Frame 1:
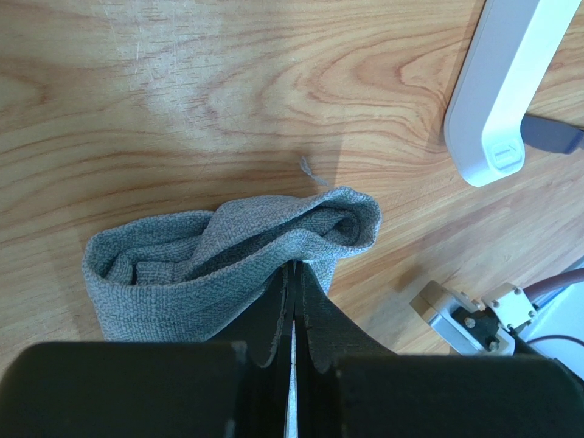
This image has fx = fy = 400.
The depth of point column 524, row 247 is 38.9 centimetres.
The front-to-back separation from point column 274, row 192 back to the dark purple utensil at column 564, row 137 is 12.2 centimetres.
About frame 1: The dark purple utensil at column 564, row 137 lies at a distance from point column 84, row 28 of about 28.6 centimetres.
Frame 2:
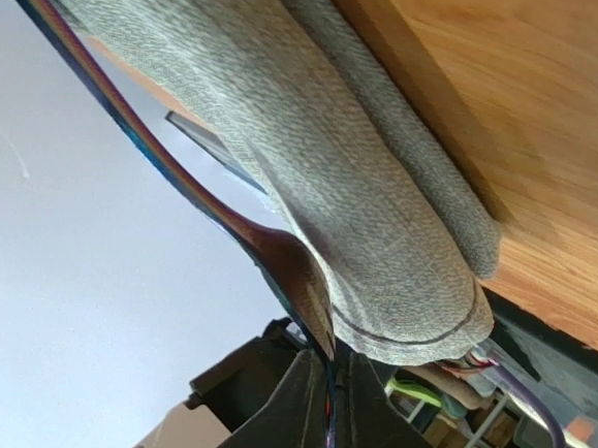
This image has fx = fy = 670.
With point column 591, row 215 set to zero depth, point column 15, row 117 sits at 44.4 centimetres.
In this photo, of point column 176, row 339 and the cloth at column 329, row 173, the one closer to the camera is the cloth at column 329, row 173.
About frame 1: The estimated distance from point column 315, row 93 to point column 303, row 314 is 6.7 centimetres.
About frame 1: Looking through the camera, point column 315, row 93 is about 12.1 centimetres away.
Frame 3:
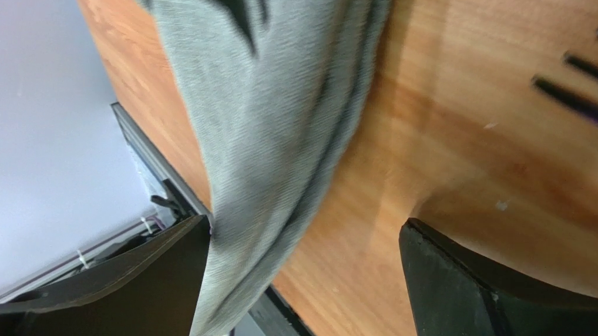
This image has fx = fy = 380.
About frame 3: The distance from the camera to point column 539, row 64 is 8.8 centimetres.
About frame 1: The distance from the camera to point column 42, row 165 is 8.8 centimetres.
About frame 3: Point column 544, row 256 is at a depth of 10.9 centimetres.
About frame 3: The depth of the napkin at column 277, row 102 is 12.9 centimetres.
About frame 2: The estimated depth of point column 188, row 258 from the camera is 69.8 centimetres.
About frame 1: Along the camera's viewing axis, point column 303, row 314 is 9.4 centimetres out.
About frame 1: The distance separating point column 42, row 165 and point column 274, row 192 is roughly 6.9 centimetres.
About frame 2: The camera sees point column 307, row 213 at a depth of 13.5 centimetres.
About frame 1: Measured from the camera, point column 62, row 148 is 8.8 centimetres away.
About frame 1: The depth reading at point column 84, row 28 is 7.8 centimetres.
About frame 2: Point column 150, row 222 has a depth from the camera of 66.1 centimetres.
